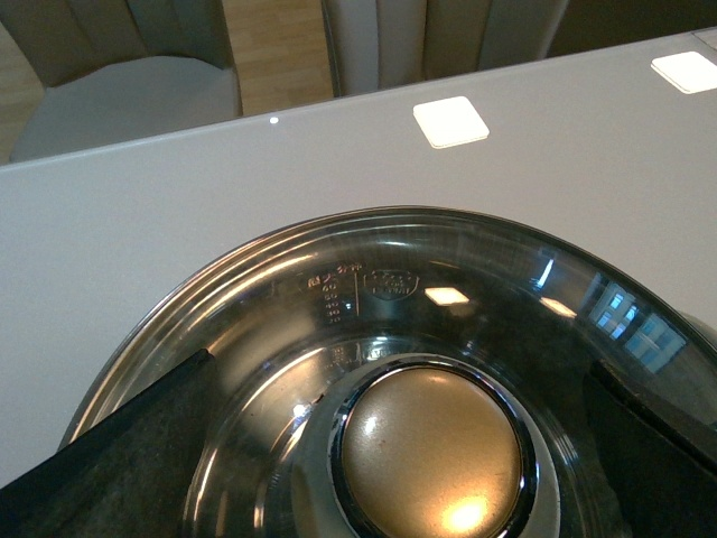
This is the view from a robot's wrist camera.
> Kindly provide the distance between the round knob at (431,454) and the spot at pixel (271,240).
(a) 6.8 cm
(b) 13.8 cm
b
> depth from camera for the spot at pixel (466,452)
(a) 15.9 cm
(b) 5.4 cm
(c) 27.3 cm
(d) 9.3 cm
d
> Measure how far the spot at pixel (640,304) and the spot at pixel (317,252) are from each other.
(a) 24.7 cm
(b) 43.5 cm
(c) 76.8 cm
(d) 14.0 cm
d
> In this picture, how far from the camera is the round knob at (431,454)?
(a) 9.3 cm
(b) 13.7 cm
a
